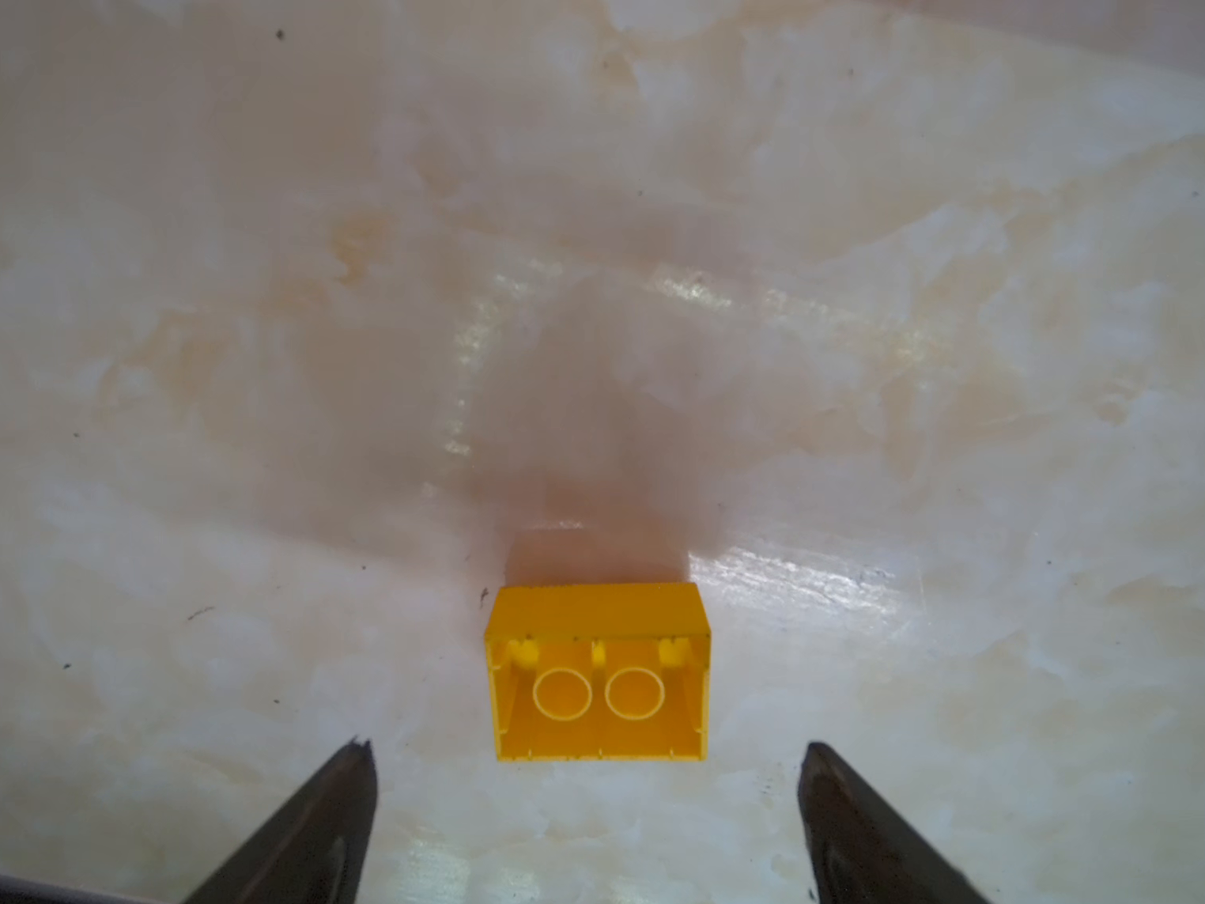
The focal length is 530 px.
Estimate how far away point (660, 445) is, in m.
0.122
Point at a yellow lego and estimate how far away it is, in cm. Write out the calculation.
Pixel: (598, 686)
Edges: (488, 673), (708, 672)
Size in the image = √((708 - 488)² + (673 - 672)²) = 220 px
Actual size ≈ 4.7 cm
Distance = focal length × actual size / size in the image = 530 × 4.7 / 220 = 11.3 cm
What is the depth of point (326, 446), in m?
0.125
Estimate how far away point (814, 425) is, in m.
0.120
